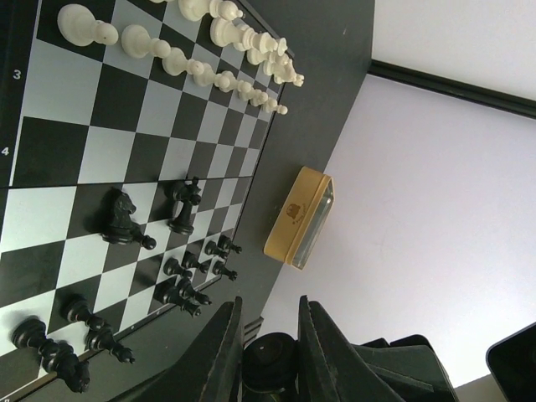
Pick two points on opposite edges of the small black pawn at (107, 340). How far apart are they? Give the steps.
Real size ≈ 3.1 cm
Opposite edges: (89, 333), (131, 350)
Apparent size = √((131 - 89)² + (350 - 333)²) = 45 px
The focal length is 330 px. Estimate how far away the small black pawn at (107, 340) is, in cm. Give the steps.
Distance = focal length × real size / apparent size = 330 × 3.1 / 45 = 22.7 cm
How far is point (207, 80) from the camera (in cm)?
21.9
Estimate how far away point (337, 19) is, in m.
0.480
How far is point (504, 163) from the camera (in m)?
0.770
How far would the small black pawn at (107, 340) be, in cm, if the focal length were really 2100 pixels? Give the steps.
Distance = focal length × real size / apparent size = 2100 × 3.1 / 45 = 144.7 cm
